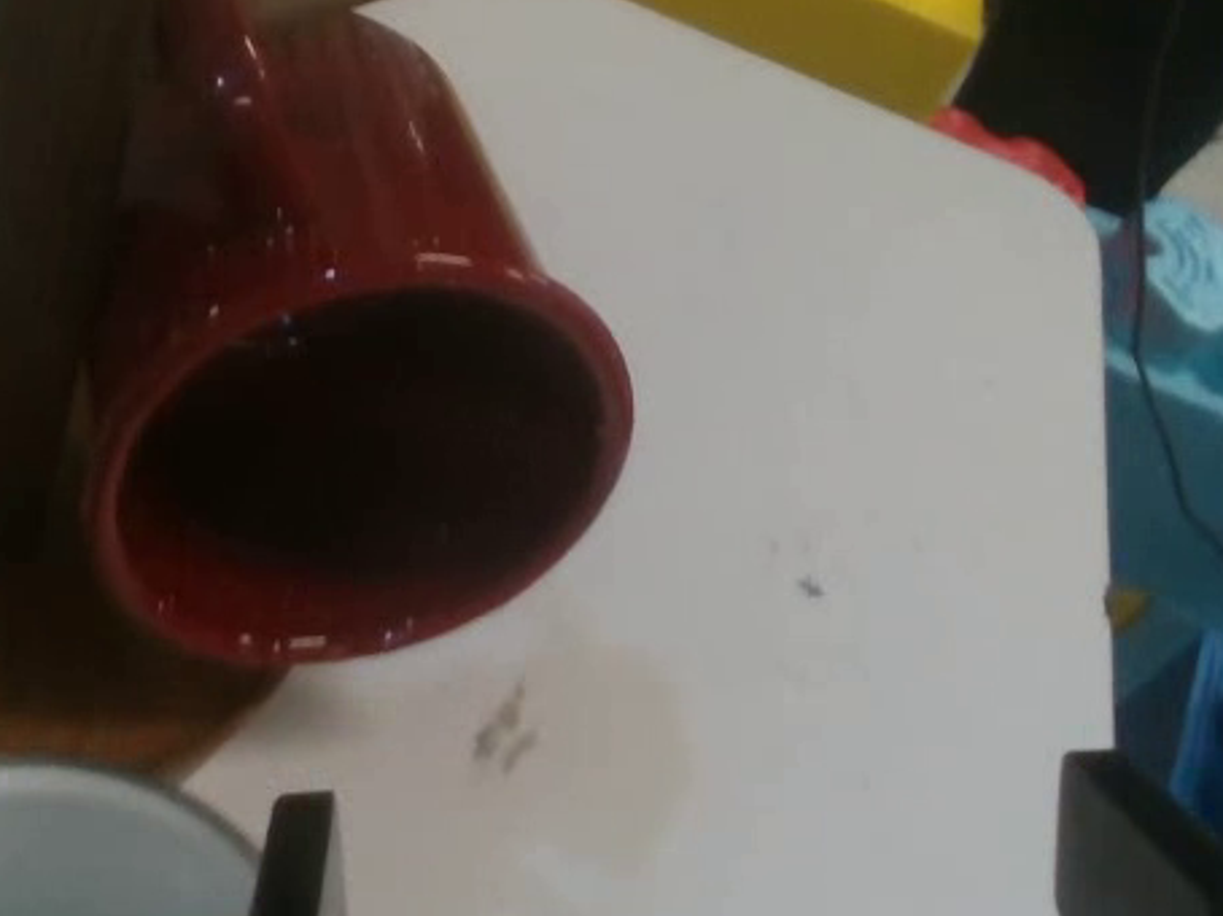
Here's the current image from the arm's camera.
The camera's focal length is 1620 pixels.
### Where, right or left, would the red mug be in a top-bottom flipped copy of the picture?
Left.

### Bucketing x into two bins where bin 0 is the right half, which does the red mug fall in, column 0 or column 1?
Column 1.

